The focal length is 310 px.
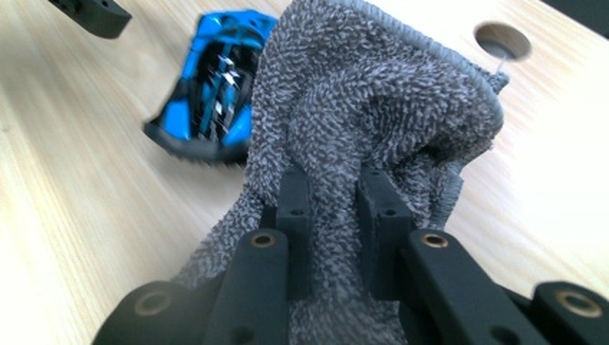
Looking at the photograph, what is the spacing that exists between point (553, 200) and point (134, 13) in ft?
1.160

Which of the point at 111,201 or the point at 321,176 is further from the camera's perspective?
the point at 111,201

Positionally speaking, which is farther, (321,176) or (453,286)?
(321,176)

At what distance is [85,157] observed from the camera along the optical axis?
0.660 feet

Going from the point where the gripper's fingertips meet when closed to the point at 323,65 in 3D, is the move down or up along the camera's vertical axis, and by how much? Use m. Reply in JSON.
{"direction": "up", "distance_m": 0.040}

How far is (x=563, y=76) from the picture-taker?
0.838 feet

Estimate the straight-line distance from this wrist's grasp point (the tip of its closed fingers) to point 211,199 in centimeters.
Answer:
10.3

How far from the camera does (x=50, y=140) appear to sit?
20.6 centimetres

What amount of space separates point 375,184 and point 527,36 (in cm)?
29.2

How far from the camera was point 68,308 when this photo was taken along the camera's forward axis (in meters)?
0.160

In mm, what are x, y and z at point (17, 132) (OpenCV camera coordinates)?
(-191, -27, 207)

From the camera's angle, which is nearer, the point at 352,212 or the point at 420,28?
the point at 352,212

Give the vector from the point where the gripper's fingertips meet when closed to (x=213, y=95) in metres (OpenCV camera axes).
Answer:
(-0.064, -0.056, 0.079)

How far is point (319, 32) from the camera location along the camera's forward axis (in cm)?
8.8

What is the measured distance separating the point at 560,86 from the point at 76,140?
14.40 inches

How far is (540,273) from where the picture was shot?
7.11 inches

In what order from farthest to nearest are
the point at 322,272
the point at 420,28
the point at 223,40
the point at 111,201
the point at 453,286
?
1. the point at 420,28
2. the point at 223,40
3. the point at 111,201
4. the point at 322,272
5. the point at 453,286

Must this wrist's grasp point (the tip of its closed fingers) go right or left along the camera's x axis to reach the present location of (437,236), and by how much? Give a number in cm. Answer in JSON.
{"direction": "right", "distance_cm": 2.0}

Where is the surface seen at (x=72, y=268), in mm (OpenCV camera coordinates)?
(-126, 52, 169)

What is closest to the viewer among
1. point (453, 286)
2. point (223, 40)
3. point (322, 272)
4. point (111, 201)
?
point (453, 286)

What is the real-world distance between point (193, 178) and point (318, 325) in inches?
5.56

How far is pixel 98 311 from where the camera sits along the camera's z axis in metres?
0.160

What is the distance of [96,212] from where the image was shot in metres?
0.185

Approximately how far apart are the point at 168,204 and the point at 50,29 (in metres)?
0.197

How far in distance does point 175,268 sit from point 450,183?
0.146 meters

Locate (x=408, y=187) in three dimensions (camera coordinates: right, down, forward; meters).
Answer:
(0.033, 0.004, 0.096)

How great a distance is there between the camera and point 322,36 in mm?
88
